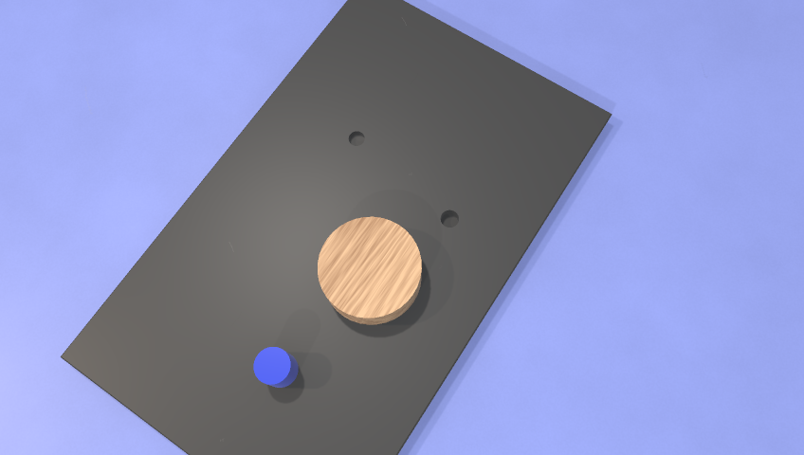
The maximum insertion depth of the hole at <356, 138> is 0.3 centimeters.
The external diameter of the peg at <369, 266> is 3.8 centimeters.
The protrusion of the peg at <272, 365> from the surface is 1.5 centimeters.
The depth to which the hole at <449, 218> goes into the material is 0.5 centimeters.
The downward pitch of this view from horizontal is 72°.
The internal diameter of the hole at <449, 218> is 0.7 centimeters.
